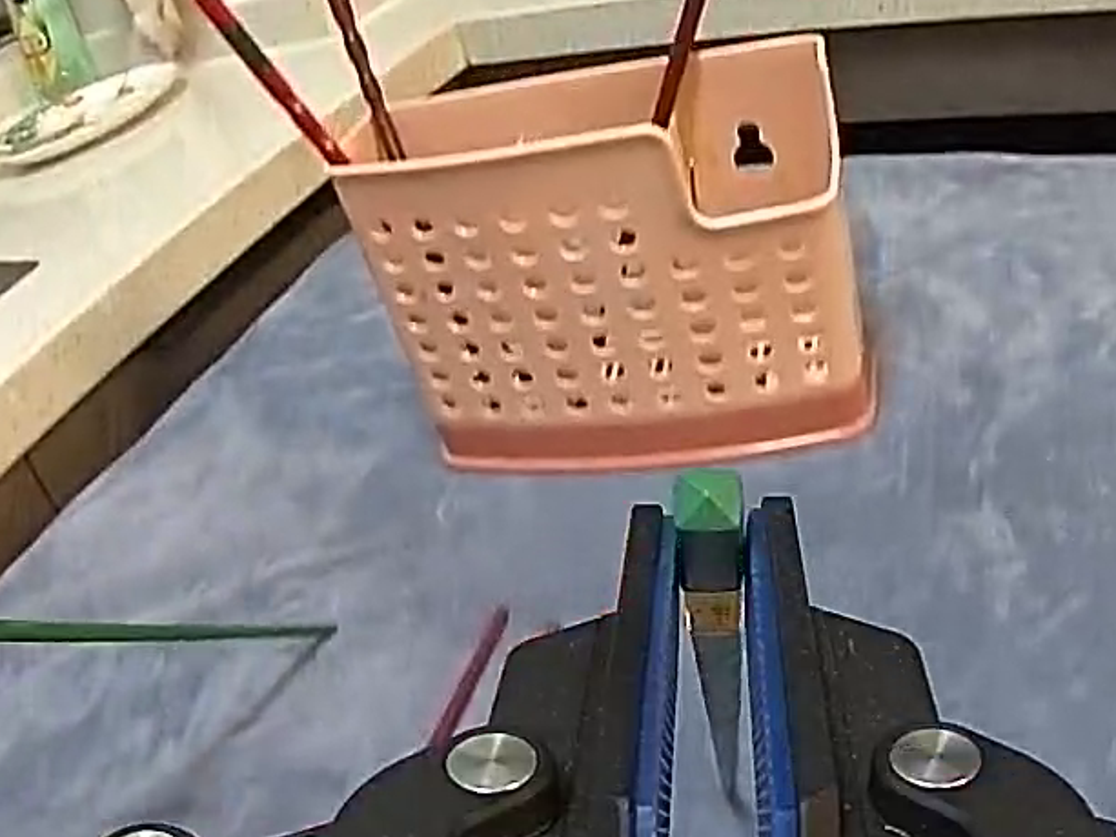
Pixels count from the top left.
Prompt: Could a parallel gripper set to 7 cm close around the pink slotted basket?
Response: no

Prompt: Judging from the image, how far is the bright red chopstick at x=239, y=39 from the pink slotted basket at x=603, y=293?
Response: around 16.5 cm

